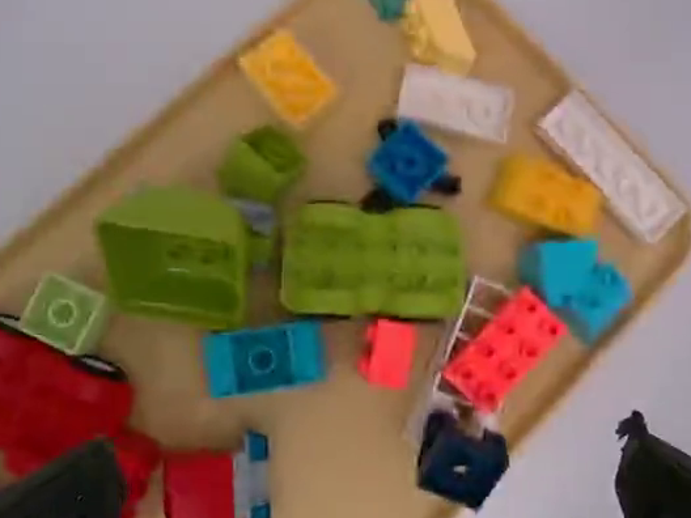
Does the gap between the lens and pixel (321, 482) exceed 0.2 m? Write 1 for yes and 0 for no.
1
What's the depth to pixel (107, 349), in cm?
27.4 cm or so.
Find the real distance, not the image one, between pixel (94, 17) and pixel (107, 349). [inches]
7.6 in
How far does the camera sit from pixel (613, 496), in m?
0.276 m or so.
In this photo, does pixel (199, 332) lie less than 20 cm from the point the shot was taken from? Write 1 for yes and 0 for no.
0
